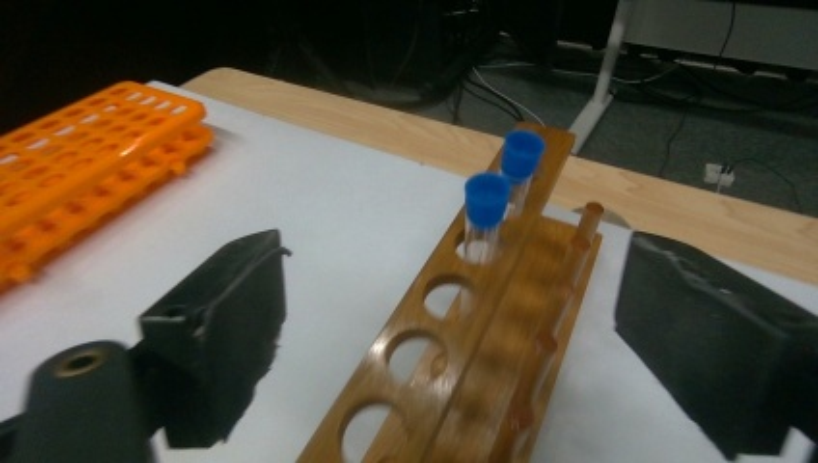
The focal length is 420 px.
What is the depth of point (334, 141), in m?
0.405
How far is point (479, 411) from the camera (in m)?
0.204
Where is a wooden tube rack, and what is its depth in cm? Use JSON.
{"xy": [467, 406], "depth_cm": 20.7}
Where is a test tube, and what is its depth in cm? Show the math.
Location: (487, 186)
Edges: (468, 217), (503, 218)
Size in the image = sqrt((503 - 468)**2 + (218 - 217)**2) = 35 px
Physical size ~ 1.3 cm
Distance = focal length * physical size / size in the image = 420 * 1.3 / 35 = 15.6 cm
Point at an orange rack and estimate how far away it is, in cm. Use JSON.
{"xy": [107, 149], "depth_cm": 34.0}
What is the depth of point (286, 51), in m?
1.499
